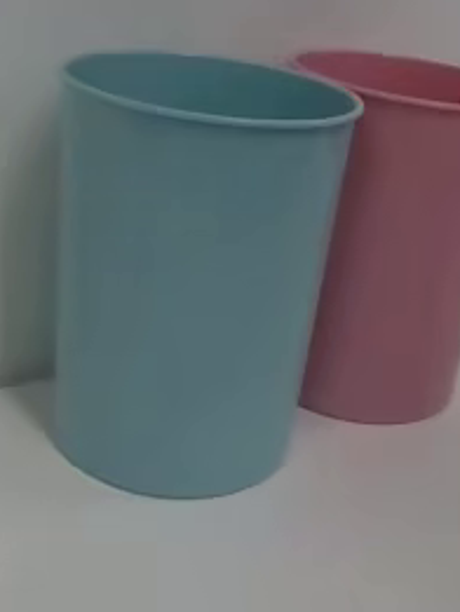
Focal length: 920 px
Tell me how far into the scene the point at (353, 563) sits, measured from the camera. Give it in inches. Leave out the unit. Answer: 18.7
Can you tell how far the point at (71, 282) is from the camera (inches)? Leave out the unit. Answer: 19.3
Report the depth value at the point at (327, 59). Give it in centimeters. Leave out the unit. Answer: 64.3
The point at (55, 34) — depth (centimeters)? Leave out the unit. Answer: 53.8
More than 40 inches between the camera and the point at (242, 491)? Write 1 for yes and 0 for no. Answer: 0
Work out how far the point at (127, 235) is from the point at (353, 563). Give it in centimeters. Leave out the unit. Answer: 20.5
